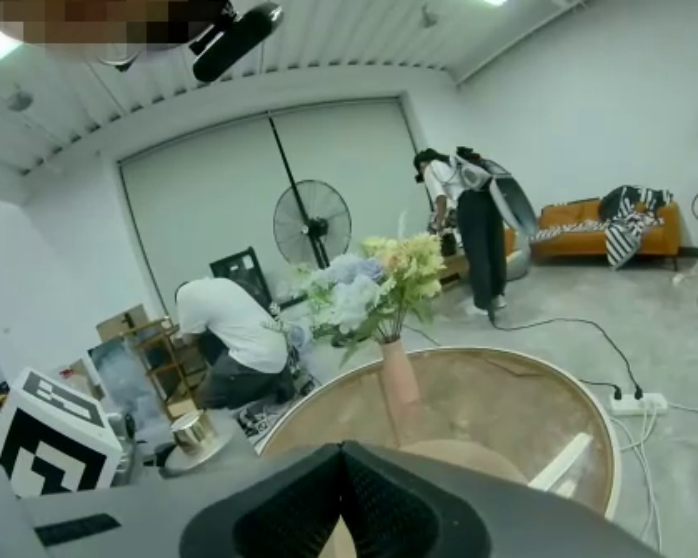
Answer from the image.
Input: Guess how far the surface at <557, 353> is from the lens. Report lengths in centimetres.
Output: 100.0 centimetres.
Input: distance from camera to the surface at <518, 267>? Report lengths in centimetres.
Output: 231.0 centimetres.
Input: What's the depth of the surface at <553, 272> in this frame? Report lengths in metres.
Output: 2.176 metres.
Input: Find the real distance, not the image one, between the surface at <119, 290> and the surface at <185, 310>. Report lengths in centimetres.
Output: 148.3 centimetres.
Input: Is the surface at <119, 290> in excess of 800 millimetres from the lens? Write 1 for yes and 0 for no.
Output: 1
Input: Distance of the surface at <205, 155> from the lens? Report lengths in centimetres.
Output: 232.4 centimetres.
